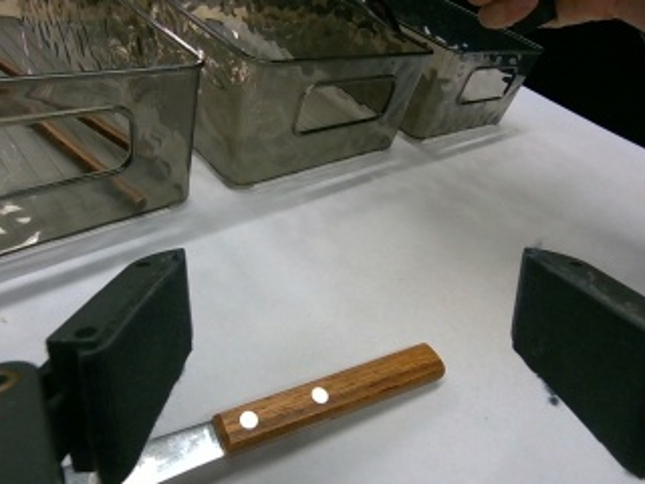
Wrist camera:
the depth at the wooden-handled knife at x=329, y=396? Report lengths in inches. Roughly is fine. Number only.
6
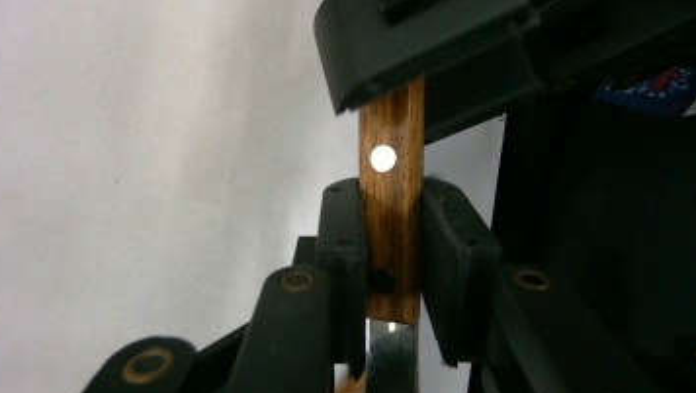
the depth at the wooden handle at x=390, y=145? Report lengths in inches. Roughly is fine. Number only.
3
